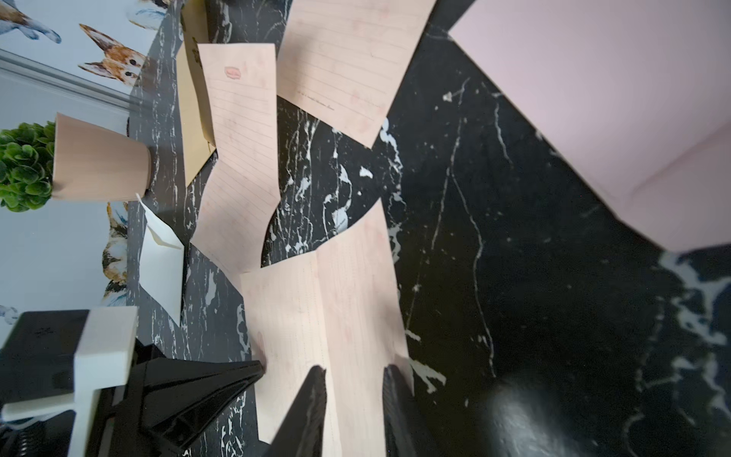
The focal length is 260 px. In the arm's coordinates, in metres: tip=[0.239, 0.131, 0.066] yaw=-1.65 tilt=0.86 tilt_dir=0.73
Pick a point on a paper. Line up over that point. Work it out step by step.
Paper: pixel (348, 301)
Where the gripper would land: (421, 341)
Error right in the picture ≈ -0.050 m
Error up in the picture ≈ 0.014 m
Picture right, in the arm's axes = (cos(yaw), sin(yaw)) = (cos(-1.65), sin(-1.65)) = (-0.079, -0.997)
Picture up, in the arm's axes = (-sin(yaw), cos(yaw)) = (0.997, -0.079)
Move = error right · picture right + error up · picture up = -0.050 · (-0.079, -0.997) + 0.014 · (0.997, -0.079) = (0.018, 0.049) m
New position = tip + move = (0.239, 0.131) + (0.018, 0.049) = (0.257, 0.180) m
Distance to move = √(0.018² + 0.049²) = 0.052 m
Lined up to begin with (within 0.02 m)? 0.052 ≥ 0.02, so no
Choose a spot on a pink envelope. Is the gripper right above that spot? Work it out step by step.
Pink envelope: pixel (594, 99)
Where the gripper would land: (421, 341)
Error right in the picture ≈ 0.073 m
Error up in the picture ≈ 0.097 m
Picture right, in the arm's axes = (cos(yaw), sin(yaw)) = (cos(-1.65), sin(-1.65)) = (-0.079, -0.997)
Picture up, in the arm's axes = (-sin(yaw), cos(yaw)) = (0.997, -0.079)
Move = error right · picture right + error up · picture up = 0.073 · (-0.079, -0.997) + 0.097 · (0.997, -0.079) = (0.091, -0.080) m
New position = tip + move = (0.239, 0.131) + (0.091, -0.080) = (0.330, 0.051) m
Distance to move = √(0.091² + (-0.080)²) = 0.121 m
Lined up (within 0.02 m)? 0.121 ≥ 0.02, so no
